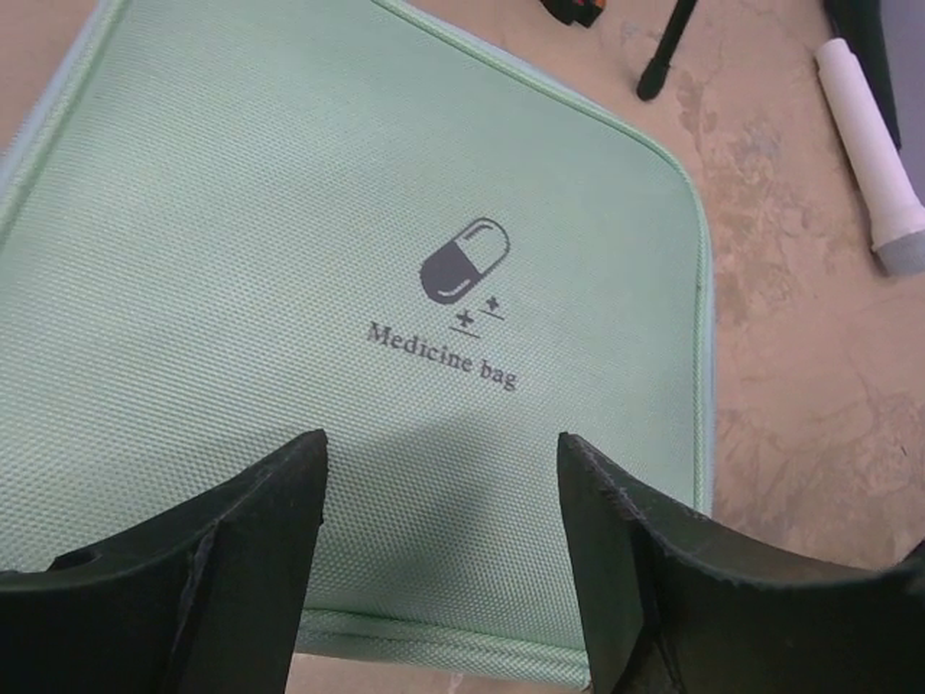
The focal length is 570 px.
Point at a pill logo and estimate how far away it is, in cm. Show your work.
Pixel: (467, 259)
Edges: (449, 242), (480, 281)
Size in pixels = sqrt((480 - 449)^2 + (281 - 242)^2) = 50 px
Actual size ≈ 1.7 cm
Depth = focal length * actual size / size in pixels = 570 * 1.7 / 50 = 19.4 cm
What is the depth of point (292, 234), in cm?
16.7
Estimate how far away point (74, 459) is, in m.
0.132
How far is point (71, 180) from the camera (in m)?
0.148
